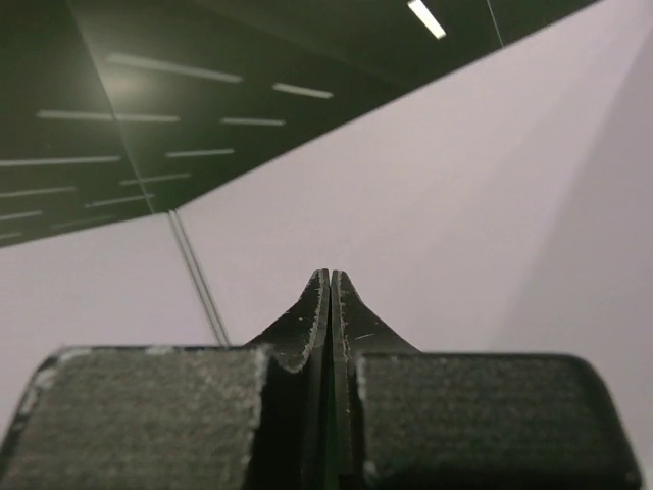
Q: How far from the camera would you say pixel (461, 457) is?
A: 33mm
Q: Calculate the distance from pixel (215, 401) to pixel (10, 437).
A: 18mm
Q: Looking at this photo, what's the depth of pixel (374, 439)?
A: 33mm
